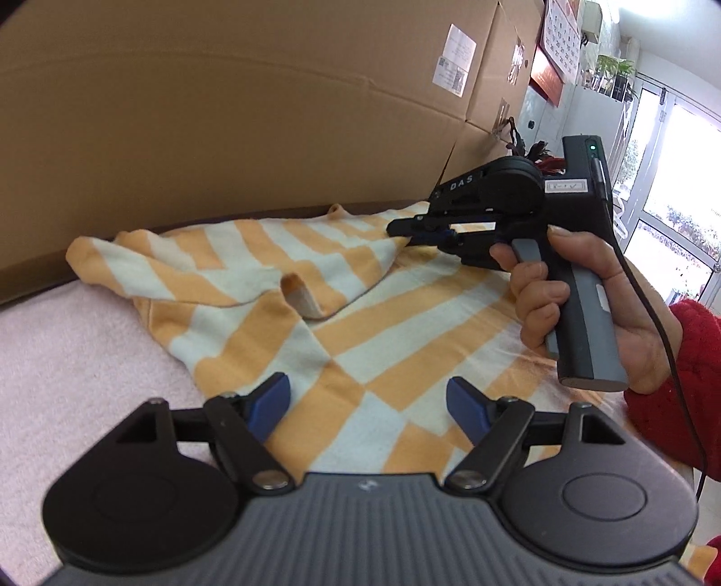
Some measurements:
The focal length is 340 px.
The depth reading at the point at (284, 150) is eleven inches.
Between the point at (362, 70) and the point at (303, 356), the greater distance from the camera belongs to the point at (362, 70).
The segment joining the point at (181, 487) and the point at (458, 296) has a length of ten inches.
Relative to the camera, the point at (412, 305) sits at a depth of ten inches.
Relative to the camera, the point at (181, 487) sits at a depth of two inches.
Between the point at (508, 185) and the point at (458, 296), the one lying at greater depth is the point at (458, 296).
